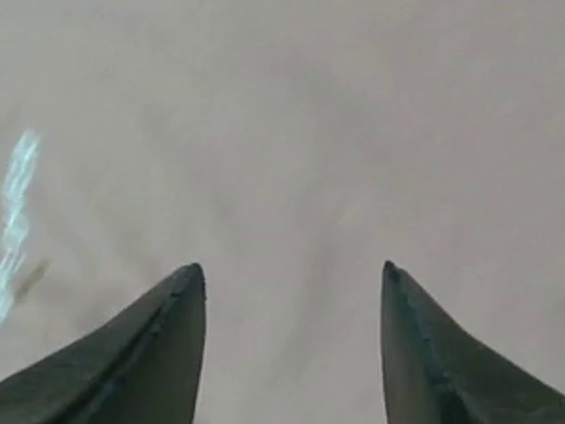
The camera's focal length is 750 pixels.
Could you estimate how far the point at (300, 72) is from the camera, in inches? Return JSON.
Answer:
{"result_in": 11.8}
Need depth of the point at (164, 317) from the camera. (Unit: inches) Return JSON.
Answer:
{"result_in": 4.5}
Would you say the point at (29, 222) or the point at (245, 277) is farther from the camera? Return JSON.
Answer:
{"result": "point at (29, 222)"}
